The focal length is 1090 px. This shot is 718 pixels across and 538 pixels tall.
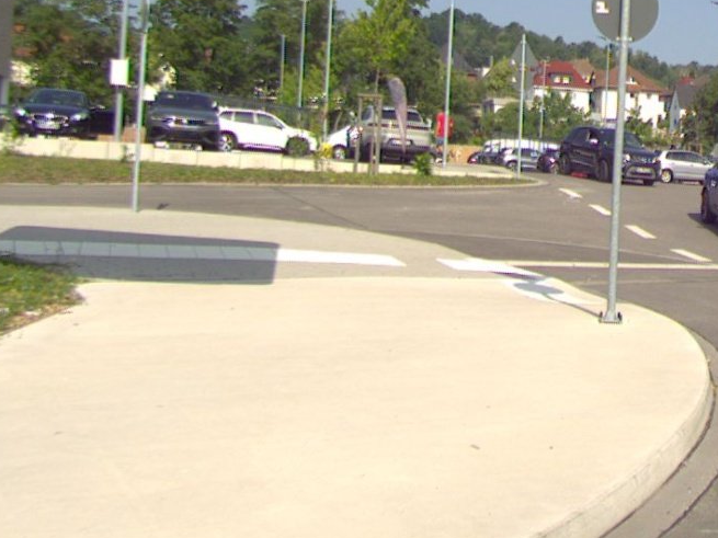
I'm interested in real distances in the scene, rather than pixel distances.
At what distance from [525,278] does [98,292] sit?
15.8 ft

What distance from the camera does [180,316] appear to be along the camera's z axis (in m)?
9.23

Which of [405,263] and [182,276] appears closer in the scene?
[182,276]

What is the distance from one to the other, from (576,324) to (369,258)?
4.97m

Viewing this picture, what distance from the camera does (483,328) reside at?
28.8 feet

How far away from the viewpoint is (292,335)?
829cm

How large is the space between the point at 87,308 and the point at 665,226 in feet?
45.3

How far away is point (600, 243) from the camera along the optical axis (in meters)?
18.3

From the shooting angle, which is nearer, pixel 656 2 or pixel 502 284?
pixel 656 2

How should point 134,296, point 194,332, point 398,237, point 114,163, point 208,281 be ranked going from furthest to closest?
1. point 114,163
2. point 398,237
3. point 208,281
4. point 134,296
5. point 194,332

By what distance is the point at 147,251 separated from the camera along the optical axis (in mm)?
13069

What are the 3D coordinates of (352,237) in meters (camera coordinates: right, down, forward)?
(-0.05, -0.43, 15.57)

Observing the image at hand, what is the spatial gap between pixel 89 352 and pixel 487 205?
15.5 m

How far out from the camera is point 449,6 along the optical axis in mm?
30953

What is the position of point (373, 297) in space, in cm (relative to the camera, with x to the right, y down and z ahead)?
(16, 26, 1047)

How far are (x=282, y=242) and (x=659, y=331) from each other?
664 cm

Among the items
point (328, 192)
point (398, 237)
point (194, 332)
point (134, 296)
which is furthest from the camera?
point (328, 192)

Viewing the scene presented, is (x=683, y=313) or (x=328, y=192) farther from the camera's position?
(x=328, y=192)

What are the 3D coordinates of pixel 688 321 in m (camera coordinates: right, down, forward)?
(3.16, 0.52, 10.21)

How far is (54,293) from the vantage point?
399 inches

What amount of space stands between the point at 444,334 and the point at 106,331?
240 cm

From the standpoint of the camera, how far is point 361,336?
833 centimetres

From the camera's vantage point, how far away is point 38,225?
14.5 metres
